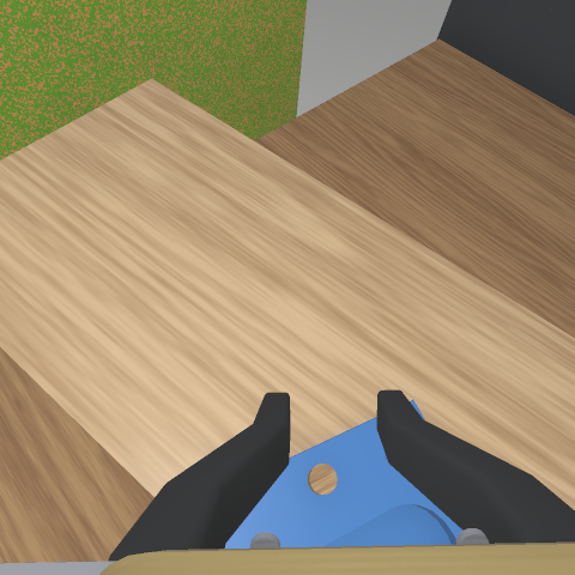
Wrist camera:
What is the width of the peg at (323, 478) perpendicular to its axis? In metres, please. 0.015 metres
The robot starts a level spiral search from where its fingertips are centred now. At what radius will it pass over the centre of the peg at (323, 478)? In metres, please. 0.019 metres
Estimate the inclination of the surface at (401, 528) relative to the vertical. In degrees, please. 90 degrees
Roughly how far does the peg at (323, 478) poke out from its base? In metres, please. 0.009 metres
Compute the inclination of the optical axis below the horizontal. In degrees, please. 61 degrees
